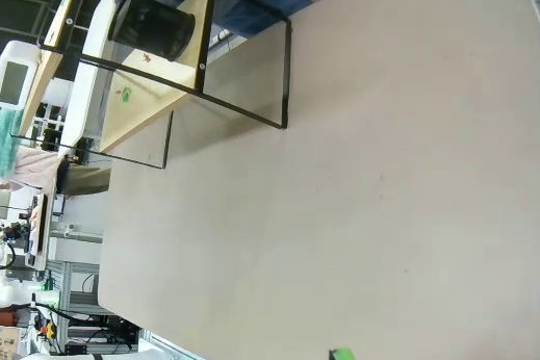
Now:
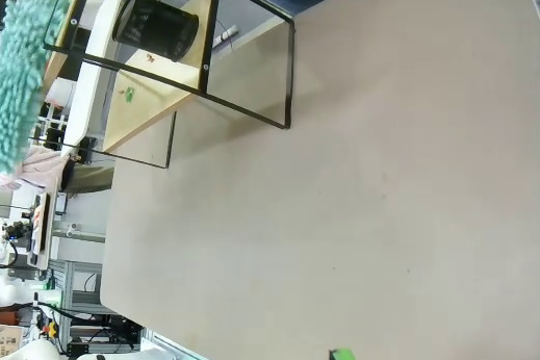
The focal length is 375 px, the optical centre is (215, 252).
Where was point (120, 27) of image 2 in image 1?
[116, 27]
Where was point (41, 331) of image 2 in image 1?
[39, 332]
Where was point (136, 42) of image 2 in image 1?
[133, 41]
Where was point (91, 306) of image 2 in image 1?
[88, 307]
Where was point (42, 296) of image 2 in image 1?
[39, 296]
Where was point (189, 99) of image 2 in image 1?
[186, 99]
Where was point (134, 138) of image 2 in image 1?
[131, 139]
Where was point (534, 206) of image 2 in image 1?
[532, 205]
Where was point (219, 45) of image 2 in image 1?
[215, 45]
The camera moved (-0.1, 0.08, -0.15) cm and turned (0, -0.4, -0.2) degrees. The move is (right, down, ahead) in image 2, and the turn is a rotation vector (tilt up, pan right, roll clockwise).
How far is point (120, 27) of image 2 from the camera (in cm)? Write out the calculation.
In image 1: (116, 27)
Lens distortion: too large to triangulate
Depth by eye ≈ 43.2 cm
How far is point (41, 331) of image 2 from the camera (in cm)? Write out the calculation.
In image 1: (39, 332)
Lens distortion: too large to triangulate
Depth by eye ≈ 261.4 cm
